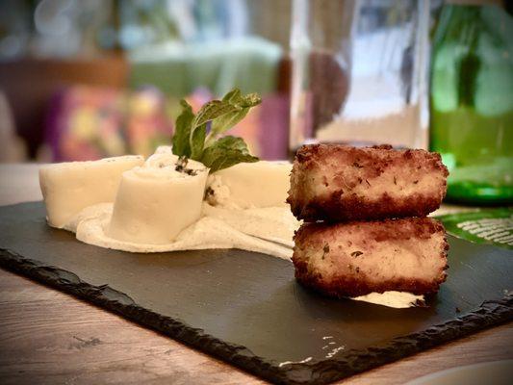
[INFO] sensor-to-soft cheese block at 81,185 distance: 477 mm
[INFO] depth reading for the stacked croquette at 368,219: 383 mm
[INFO] the mint sprig distance to camera: 468 mm
[INFO] nearest to cam (the point at 500,154|the point at 92,316): the point at 92,316
[INFO] spatial distance the mint sprig at 218,124 to the soft cheese block at 81,185: 65 mm
[INFO] the point at 98,297 depth estimate: 376 mm
[INFO] measured distance the stacked croquette at 368,219 to the point at 98,297: 95 mm
[INFO] the point at 470,205 depth: 579 mm
